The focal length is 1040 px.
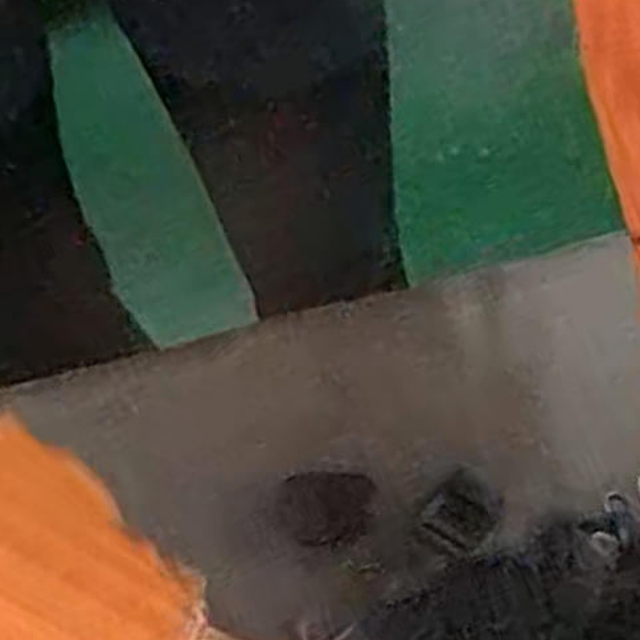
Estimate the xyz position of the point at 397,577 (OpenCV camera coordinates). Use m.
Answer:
(0.031, 0.101, 0.400)

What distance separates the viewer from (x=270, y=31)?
23.93 inches

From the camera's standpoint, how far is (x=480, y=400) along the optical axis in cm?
43.0

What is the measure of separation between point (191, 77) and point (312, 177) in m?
0.091

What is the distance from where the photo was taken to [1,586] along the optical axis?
10.58 inches

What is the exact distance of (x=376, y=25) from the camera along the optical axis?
0.607 metres

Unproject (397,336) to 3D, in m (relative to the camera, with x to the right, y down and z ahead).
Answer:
(0.034, 0.008, 0.443)

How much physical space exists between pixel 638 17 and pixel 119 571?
19.6 cm

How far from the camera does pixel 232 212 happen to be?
26.93 inches

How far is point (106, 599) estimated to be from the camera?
277mm

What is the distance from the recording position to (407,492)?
0.415m

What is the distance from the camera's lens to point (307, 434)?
16.96 inches

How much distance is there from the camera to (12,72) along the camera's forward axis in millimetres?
607

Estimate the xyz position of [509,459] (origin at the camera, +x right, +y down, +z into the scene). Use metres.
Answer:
(0.078, 0.057, 0.419)

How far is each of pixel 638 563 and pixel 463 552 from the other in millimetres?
69
